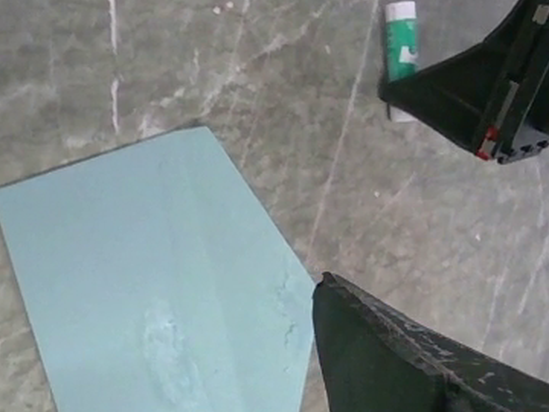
> Could you estimate how far the spot at (240, 96) is from the camera (meters)? Digits only.
0.395
> Could you estimate how far the spot at (339, 269) is from the camera (meters)? Digits only.
0.461
> Could you estimate how far the spot at (529, 112) is from the camera (meters)? Digits only.
0.401
> Could you estimate how far the spot at (203, 19) is from the camera (meters)? Digits only.
0.374
> Could you estimate how far the spot at (330, 110) is from the camera (meters)? Digits only.
0.450
> Could you estimate how far the spot at (479, 347) is from the camera (meters)? Digits only.
0.585
> need distance the spot at (479, 347) to the spot at (203, 19)
Report lengths in meters. Digits only.
0.371
> Let me know the depth of the spot at (6, 283). Report lengths in meters. Digits only.
0.298
